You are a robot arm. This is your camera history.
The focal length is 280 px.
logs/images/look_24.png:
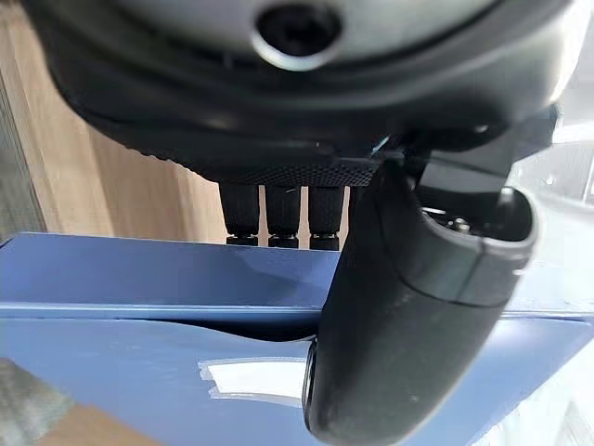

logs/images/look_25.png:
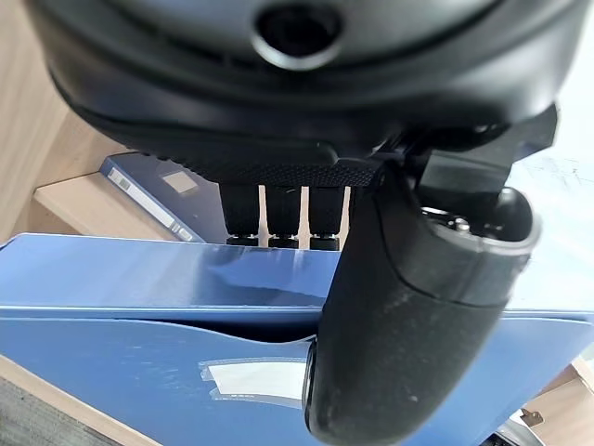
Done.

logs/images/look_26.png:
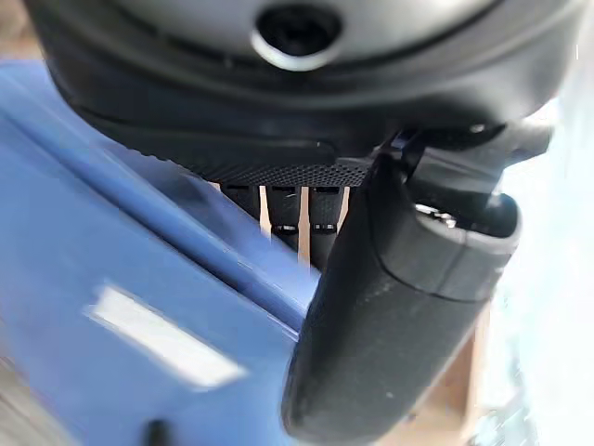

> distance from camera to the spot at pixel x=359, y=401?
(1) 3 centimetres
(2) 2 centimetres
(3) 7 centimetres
(3) 7 centimetres
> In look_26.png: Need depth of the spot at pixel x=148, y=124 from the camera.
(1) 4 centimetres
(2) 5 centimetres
(2) 5 centimetres
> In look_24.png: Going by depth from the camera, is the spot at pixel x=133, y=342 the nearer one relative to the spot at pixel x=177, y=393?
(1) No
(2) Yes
(2) Yes
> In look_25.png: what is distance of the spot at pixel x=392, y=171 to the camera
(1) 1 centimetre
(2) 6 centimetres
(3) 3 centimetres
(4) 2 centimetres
(2) 6 centimetres
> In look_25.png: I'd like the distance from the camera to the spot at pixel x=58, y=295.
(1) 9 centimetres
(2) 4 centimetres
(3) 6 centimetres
(1) 9 centimetres
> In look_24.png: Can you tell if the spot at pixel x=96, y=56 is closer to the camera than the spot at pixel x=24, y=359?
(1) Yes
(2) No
(1) Yes
